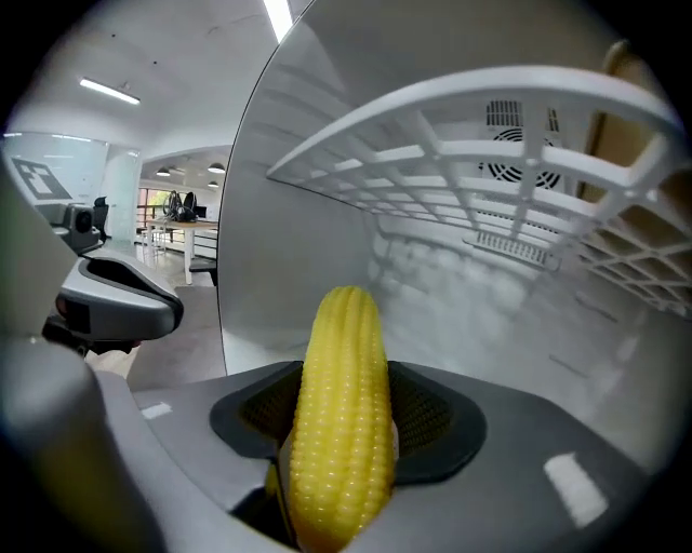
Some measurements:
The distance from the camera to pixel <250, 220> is 0.139m.
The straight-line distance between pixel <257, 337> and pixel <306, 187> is 0.171m.
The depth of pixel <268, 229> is 0.152m.
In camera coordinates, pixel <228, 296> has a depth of 0.149m.
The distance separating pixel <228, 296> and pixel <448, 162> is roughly 0.202m.
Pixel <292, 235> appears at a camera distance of 0.170m.
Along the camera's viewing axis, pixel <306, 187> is 0.154m out.
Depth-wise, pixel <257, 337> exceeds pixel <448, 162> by 0.112m.
